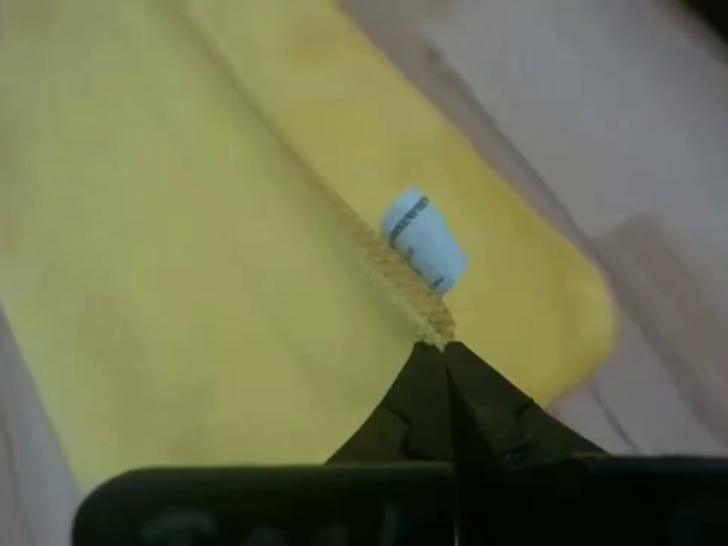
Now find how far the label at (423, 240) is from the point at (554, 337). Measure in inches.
Roughly 2.7 inches
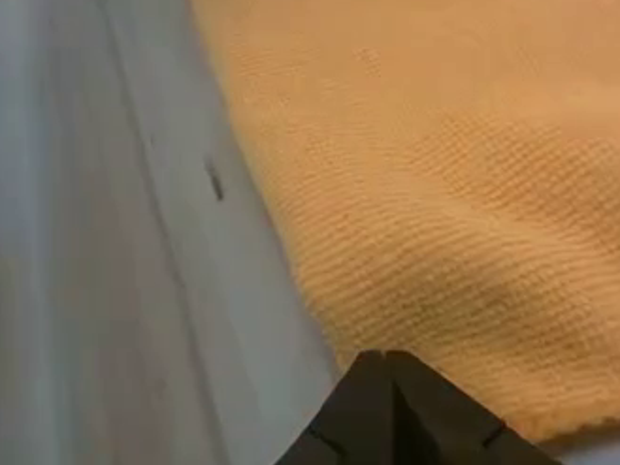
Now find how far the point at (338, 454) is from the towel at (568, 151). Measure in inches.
Roughly 3.1 inches
